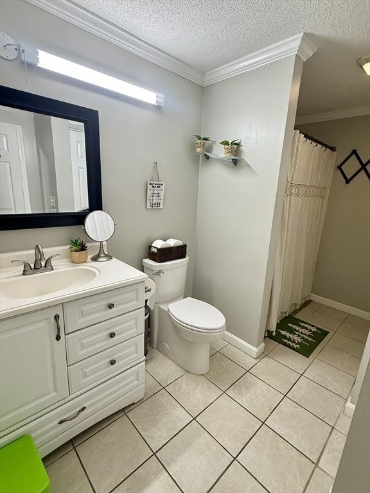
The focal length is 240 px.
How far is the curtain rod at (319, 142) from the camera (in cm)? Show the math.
Edge pixels: (299, 133), (335, 150)
Actual size ~ 40.5 cm
Size in the image = sqrt((335 - 299)**2 + (150 - 133)**2) = 40 px
Depth = focal length * actual size / size in the image = 240 * 40.5 / 40 = 243.0 cm
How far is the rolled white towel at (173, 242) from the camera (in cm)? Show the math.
Edge pixels: (166, 240), (183, 244)
Actual size ~ 14.5 cm
Size in the image = sqrt((183 - 166)**2 + (244 - 240)**2) = 17 px
Depth = focal length * actual size / size in the image = 240 * 14.5 / 17 = 204.7 cm
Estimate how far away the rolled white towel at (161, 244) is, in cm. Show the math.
Edge pixels: (151, 244), (172, 244)
Actual size ~ 16.6 cm
Size in the image = 172 - 151 = 21 px
Depth = focal length * actual size / size in the image = 240 * 16.6 / 21 = 189.7 cm
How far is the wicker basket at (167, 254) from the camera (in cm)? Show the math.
Edge pixels: (147, 254), (186, 252)
Actual size ~ 32.1 cm
Size in the image = sqrt((186 - 147)**2 + (254 - 252)**2) = 39 px
Depth = focal length * actual size / size in the image = 240 * 32.1 / 39 = 197.5 cm
